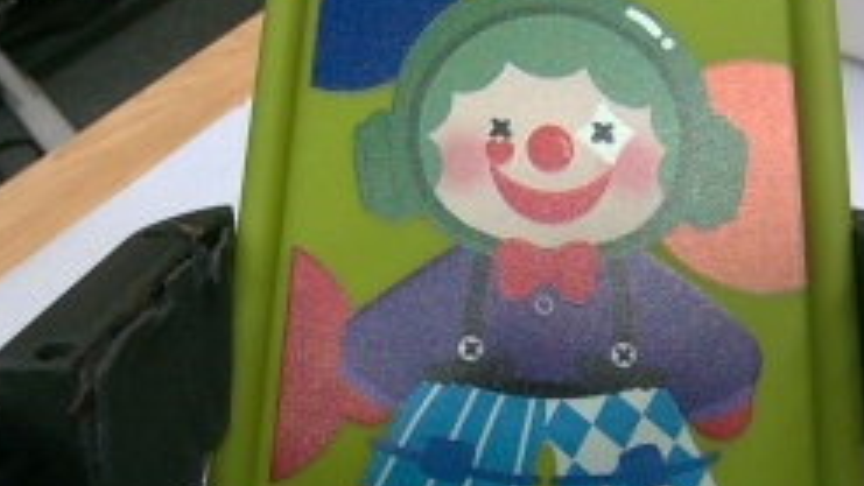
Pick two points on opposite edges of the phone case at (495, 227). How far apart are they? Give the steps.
Actual span ≈ 6.8 cm
Endpoints: (243, 227), (848, 227)
Span in pixels = 848 - 243 = 605 px
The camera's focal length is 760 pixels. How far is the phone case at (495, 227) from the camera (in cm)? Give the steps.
Distance = focal length × actual span / span in pixels = 760 × 6.8 / 605 = 8.5 cm
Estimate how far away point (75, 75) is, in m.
1.665
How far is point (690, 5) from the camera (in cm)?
9.2
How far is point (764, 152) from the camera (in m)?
0.087
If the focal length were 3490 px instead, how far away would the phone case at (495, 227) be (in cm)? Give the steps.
Distance = focal length × actual span / span in pixels = 3490 × 6.8 / 605 = 39.2 cm
